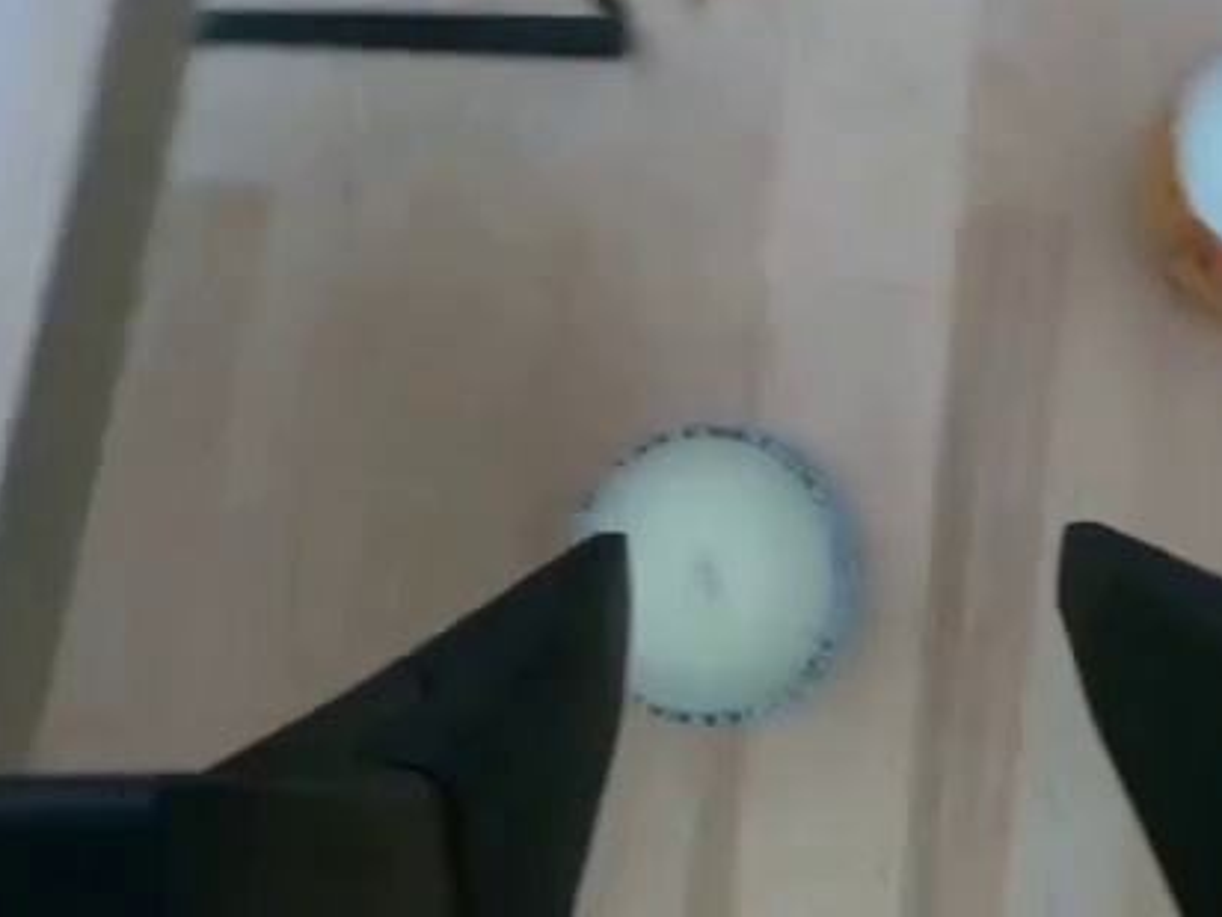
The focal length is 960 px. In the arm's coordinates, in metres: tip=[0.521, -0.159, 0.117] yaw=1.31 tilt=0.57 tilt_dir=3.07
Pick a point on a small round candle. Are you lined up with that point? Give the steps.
Small round candle: pixel (713, 577)
Going straight down, the gripper lands at: (851, 577)
Offset right in the picture ≈ -0.028 m
Offset up in the picture ≈ 0.000 m
Picture right, in the arm's axes = (cos(yaw), sin(yaw)) = (cos(1.31), sin(1.31)) = (0.258, 0.966)
Picture up, in the arm's axes = (-sin(yaw), cos(yaw)) = (-0.966, 0.258)
Move = offset right * picture right + offset up * picture up = -0.028 * (0.258, 0.966) + 0.000 * (-0.966, 0.258) = (-0.007, -0.027) m
New position = tip + move = (0.521, -0.159) + (-0.007, -0.027) = (0.514, -0.186) m
Distance to move = sqrt((-0.007)^2 + (-0.027)^2) = 0.028 m
Lined up (within 0.02 m)? 0.028 >= 0.02, so no
